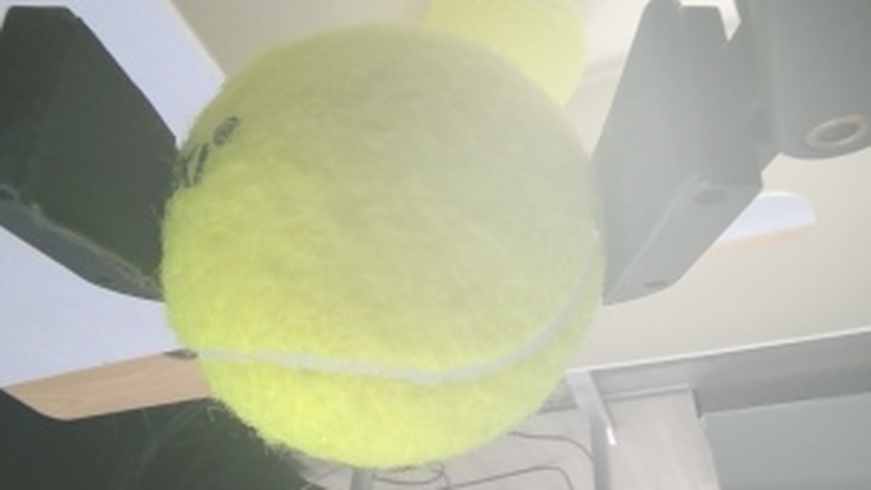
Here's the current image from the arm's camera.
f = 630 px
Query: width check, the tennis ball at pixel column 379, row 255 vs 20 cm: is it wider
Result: No.
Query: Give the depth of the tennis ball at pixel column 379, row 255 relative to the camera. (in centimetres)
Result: 8.0
